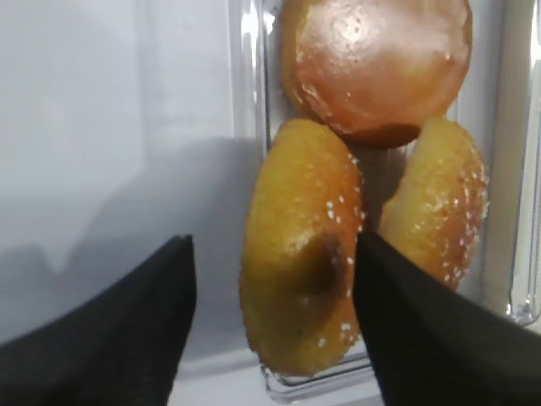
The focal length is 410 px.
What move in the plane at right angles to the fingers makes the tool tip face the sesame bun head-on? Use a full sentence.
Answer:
In the plane at right angles to the fingers, the tool must move to align with the sesame bun by 0.7 centimetres right and 0.9 centimetres up.
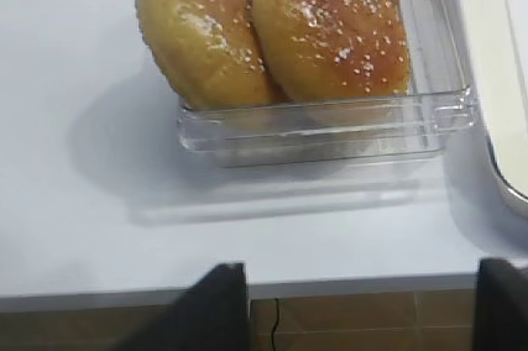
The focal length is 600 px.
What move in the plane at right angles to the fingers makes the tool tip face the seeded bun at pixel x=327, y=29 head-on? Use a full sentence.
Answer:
In the plane at right angles to the fingers, the tool must move to align with the seeded bun at pixel x=327, y=29 by 1.2 centimetres left and 3.6 centimetres up.
